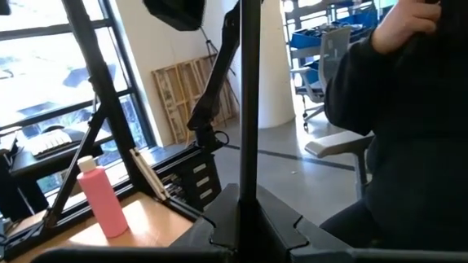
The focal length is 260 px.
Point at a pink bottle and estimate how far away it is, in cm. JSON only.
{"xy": [94, 180], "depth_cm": 47.4}
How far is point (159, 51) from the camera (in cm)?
339.7
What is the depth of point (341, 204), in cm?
173.7
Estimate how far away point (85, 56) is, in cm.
55.3
